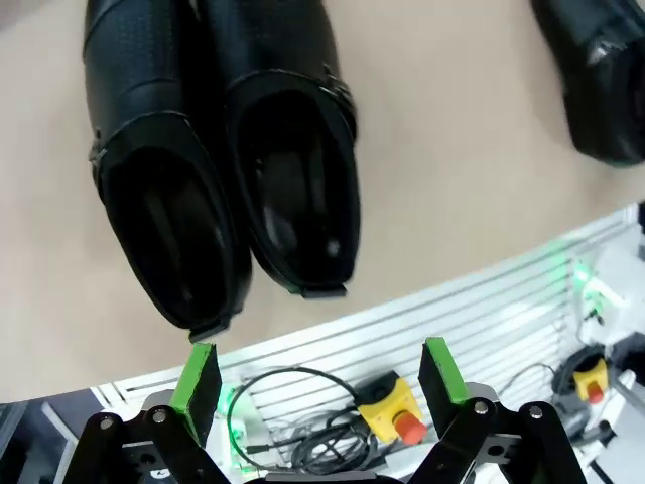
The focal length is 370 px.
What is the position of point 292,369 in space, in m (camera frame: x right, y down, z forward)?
(-0.040, 0.168, 0.483)

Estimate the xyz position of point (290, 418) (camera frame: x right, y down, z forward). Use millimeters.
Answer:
(-47, 263, 518)

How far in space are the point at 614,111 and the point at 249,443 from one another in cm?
61.8

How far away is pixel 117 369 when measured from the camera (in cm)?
28.5

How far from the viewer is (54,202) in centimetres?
22.7

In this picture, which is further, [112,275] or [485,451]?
[112,275]

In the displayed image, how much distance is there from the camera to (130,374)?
0.290 m

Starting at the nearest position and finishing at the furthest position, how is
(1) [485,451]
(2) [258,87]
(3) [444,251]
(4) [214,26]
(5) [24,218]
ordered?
(1) [485,451], (2) [258,87], (4) [214,26], (5) [24,218], (3) [444,251]

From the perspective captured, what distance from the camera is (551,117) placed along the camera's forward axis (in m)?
0.297

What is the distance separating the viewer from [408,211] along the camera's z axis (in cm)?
29.5

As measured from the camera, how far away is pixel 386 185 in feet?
0.928

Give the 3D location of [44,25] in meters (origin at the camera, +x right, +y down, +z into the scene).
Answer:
(-0.209, -0.167, 0.178)

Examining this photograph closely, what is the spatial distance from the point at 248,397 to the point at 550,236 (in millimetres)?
437

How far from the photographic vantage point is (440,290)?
501mm

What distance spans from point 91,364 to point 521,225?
434 millimetres

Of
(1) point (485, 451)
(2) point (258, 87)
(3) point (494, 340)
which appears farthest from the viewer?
(3) point (494, 340)

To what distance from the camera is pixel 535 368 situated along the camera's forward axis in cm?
62.6

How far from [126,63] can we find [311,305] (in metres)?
0.228

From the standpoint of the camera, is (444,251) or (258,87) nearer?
(258,87)

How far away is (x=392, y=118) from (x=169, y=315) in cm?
21.0

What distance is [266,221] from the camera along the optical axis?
0.180 m

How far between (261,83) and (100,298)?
0.222m

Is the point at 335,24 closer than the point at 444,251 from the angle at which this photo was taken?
Yes
